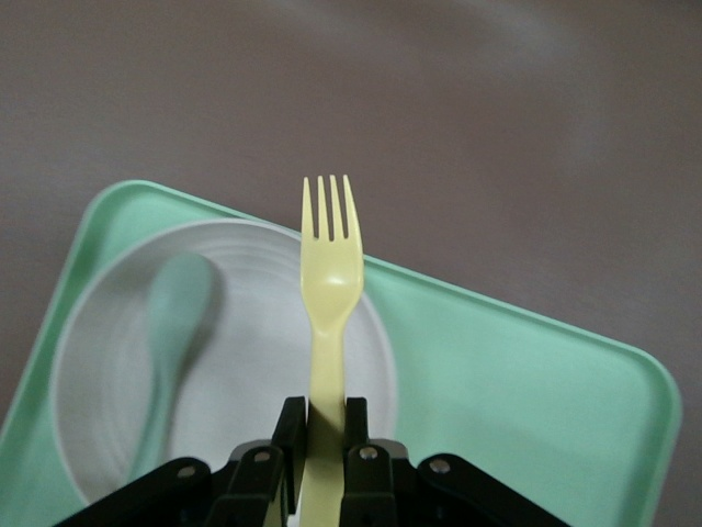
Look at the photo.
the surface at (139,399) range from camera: 246 mm
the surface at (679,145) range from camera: 266 mm
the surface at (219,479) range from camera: 114 mm
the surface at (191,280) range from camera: 247 mm
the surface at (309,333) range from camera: 249 mm
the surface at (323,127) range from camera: 275 mm
